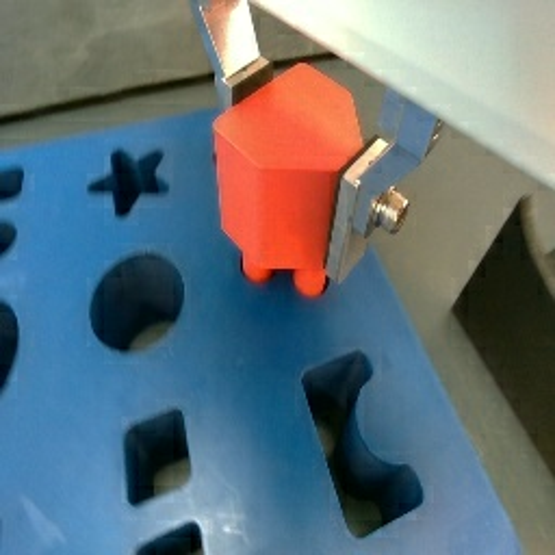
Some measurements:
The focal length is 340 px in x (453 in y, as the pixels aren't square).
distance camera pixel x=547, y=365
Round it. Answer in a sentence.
Along the camera's viewing axis, pixel x=547, y=365 is 16 centimetres out.
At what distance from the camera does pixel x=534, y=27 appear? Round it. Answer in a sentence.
The depth of pixel x=534, y=27 is 6 centimetres.
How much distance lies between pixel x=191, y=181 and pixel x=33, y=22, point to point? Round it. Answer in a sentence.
Going straight from pixel x=191, y=181 to pixel x=33, y=22 covers 22 centimetres.
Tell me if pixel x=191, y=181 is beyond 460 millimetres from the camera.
Nope
